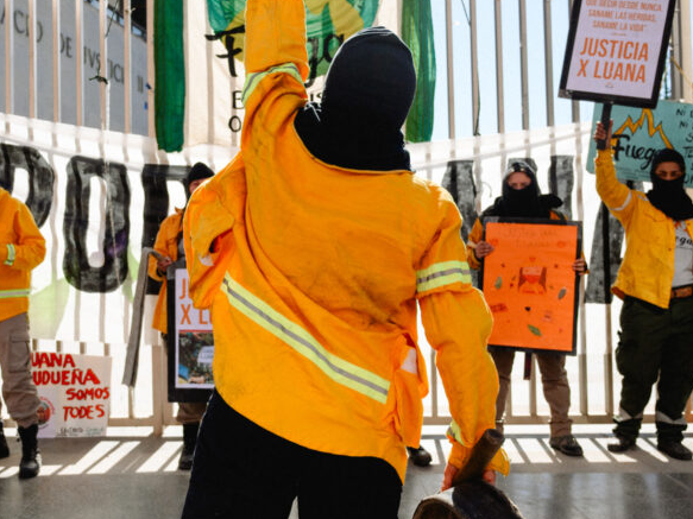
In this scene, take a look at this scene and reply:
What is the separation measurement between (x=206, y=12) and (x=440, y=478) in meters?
3.66

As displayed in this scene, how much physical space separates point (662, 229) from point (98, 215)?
3.88 metres

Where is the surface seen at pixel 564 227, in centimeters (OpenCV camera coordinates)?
(141, -21, 573)

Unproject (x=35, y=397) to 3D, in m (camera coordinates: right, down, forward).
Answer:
(-2.01, 0.89, 5.26)

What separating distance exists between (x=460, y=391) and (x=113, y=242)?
4.31m

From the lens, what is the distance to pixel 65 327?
19.4 feet

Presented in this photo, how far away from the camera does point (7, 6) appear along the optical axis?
6095 mm

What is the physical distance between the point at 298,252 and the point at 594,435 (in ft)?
15.9

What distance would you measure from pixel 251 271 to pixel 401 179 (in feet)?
1.49

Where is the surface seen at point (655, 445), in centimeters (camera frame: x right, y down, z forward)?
(211, 128, 614)

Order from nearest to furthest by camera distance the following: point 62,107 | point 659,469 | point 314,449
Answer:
point 314,449
point 659,469
point 62,107

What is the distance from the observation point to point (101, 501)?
4.58 m

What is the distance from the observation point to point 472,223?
6262 millimetres

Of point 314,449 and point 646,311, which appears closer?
point 314,449

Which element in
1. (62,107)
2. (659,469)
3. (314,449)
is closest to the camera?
(314,449)

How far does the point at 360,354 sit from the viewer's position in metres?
2.15

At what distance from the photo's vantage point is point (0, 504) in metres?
4.47

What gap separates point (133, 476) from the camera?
5.08 metres

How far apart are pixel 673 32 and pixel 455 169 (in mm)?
2073

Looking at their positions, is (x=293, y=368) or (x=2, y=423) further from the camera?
(x=2, y=423)

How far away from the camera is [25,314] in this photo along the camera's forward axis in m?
5.32

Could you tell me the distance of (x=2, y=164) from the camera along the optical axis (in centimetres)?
588
